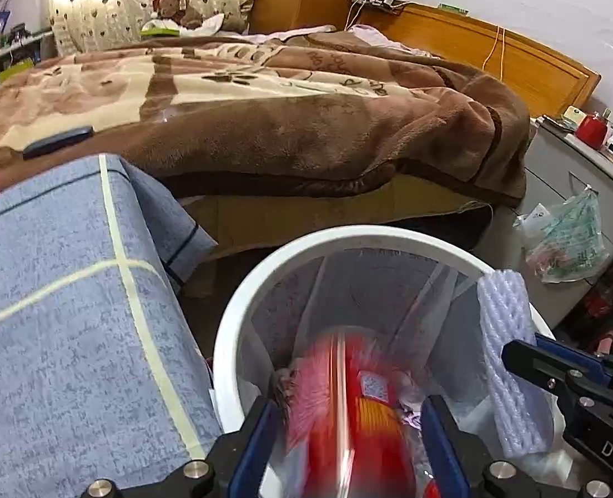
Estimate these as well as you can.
From where this photo was taken, how far away is the brown blanket at [269, 116]? (in cm) Tell me briefly.
Around 55.7 centimeters.
Report the depth value at the white round trash bin at [241, 322]. (in cm) Tell me briefly.
The depth is 18.6 centimeters.
Under 150 centimeters from the camera, the spot at pixel [338, 205]?
yes
Give me the depth of the spot at pixel [594, 179]. (in cm) Tell me briefly.
I'd estimate 62.4 centimeters.
